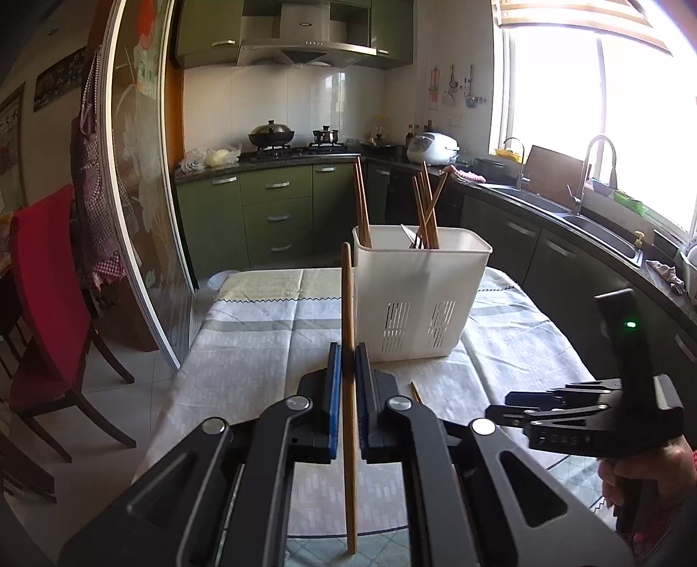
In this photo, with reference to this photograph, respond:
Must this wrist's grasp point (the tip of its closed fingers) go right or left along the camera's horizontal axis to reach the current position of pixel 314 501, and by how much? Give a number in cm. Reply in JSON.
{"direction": "left", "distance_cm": 2.8}

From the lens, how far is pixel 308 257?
1.97 meters

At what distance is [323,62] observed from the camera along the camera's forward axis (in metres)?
1.60

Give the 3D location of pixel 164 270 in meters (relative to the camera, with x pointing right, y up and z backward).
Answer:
(-0.836, 0.069, -1.026)

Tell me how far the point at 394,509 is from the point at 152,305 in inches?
38.22

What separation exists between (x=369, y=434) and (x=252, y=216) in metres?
1.73

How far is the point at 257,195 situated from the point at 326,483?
5.396 ft

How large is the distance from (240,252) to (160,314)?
918 mm

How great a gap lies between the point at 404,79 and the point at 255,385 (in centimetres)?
245.7

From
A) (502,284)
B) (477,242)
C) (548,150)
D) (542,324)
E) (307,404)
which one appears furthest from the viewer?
(548,150)

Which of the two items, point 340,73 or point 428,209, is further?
point 340,73

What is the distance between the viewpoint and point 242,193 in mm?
1507

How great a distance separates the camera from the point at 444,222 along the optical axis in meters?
1.23

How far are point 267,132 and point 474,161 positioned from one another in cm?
132.2

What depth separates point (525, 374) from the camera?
30.1 cm

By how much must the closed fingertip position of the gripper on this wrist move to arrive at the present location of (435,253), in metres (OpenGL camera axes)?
(0.085, 0.066, -0.113)

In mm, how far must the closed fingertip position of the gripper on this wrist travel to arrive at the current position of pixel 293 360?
221

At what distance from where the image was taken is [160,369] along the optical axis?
1.10 metres

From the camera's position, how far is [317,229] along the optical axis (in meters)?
1.88

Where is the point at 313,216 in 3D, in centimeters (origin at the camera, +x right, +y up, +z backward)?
(-22.6, 47.5, -180.6)

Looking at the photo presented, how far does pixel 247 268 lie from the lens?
1.79 m

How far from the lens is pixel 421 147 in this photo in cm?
143.5

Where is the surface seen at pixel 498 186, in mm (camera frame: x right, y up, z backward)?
(761, 500, -1125)

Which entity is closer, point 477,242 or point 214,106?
point 477,242

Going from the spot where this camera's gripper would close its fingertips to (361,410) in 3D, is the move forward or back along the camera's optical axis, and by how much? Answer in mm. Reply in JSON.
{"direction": "back", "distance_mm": 47}

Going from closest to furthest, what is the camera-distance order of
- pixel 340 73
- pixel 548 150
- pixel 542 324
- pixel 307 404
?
pixel 307 404 < pixel 542 324 < pixel 548 150 < pixel 340 73
